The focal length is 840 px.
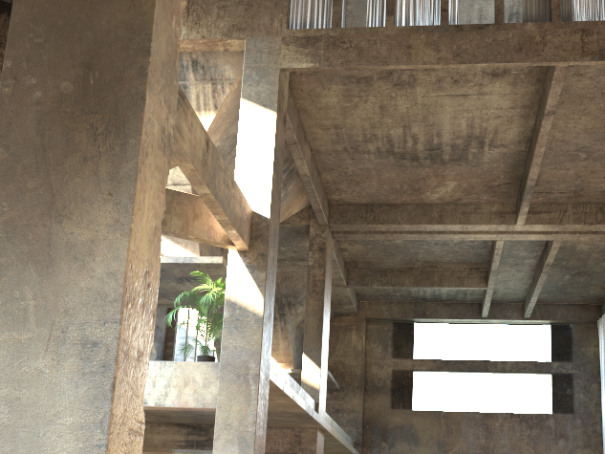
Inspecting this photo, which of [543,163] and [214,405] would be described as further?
[543,163]

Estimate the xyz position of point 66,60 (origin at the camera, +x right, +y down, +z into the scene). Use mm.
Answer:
(-1668, -1165, 6190)

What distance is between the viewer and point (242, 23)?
14.3 metres

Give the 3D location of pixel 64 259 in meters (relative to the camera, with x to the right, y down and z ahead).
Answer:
(-1.58, 0.22, 5.66)

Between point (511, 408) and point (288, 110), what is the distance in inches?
1716

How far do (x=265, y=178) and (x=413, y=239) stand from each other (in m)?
8.81

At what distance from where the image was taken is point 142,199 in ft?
19.3

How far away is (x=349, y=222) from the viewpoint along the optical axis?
20.6m

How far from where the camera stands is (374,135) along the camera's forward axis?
1719 centimetres

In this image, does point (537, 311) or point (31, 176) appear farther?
point (537, 311)

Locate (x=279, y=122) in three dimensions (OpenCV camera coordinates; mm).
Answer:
(-361, -1657, 13787)

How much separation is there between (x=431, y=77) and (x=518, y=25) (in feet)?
6.42

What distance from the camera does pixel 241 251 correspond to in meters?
12.9

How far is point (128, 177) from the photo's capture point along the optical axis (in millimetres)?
5792

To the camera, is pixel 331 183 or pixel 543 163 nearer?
pixel 543 163

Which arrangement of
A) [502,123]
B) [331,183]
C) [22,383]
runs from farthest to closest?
1. [331,183]
2. [502,123]
3. [22,383]

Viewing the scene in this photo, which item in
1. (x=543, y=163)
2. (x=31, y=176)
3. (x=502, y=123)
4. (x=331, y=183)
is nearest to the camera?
(x=31, y=176)

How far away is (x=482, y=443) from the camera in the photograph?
89.6 feet

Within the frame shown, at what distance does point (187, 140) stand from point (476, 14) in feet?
41.4

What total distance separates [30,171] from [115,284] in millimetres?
1063

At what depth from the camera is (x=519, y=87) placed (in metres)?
15.1

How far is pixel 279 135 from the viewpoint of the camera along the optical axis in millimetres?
13777

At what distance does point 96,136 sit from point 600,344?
24.2 metres
